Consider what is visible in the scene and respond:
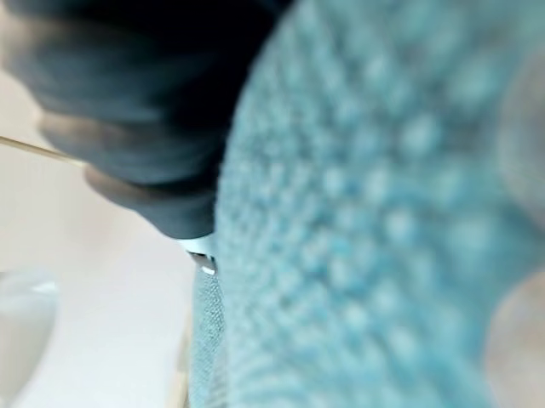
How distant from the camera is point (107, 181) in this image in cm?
8.3

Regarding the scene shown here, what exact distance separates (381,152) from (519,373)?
0.160 feet

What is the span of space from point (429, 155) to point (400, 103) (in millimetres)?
14

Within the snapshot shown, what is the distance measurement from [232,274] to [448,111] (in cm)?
5.7

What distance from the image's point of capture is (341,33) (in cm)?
4.7

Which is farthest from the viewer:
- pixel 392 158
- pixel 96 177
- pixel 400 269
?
pixel 96 177

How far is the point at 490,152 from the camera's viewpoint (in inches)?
2.02

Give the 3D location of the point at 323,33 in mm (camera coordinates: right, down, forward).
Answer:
(11, -33, 48)

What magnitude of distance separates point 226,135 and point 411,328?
0.059 meters

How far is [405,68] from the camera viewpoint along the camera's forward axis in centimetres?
6.0

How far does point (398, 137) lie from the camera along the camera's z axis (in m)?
0.060

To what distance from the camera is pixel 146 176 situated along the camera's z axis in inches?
2.96

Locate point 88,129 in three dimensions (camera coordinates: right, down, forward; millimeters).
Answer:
(-41, -21, 65)

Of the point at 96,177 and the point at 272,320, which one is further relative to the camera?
the point at 96,177

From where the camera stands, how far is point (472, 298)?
0.166ft

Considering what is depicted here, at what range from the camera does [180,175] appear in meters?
0.075

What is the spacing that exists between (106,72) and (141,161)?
0.022 meters

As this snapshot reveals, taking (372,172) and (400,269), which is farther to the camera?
(372,172)

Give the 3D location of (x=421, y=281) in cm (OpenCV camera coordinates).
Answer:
(3.2, 1.3, 5.3)

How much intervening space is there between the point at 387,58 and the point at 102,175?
0.083 m

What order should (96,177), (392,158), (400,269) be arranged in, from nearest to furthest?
(400,269) → (392,158) → (96,177)

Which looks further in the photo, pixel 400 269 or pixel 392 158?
pixel 392 158

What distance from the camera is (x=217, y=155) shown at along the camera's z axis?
2.77 inches
